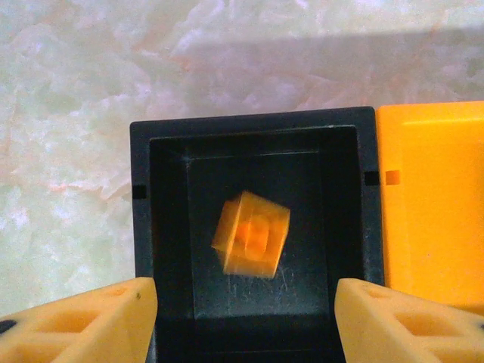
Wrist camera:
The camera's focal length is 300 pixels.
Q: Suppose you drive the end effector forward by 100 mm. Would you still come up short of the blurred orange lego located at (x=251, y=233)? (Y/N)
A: N.
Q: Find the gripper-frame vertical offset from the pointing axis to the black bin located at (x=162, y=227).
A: 2.8 cm down.
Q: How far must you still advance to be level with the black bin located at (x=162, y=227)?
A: About 5.9 cm.
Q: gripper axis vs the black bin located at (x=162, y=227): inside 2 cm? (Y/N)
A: N.
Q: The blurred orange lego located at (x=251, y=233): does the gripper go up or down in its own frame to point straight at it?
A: Down.
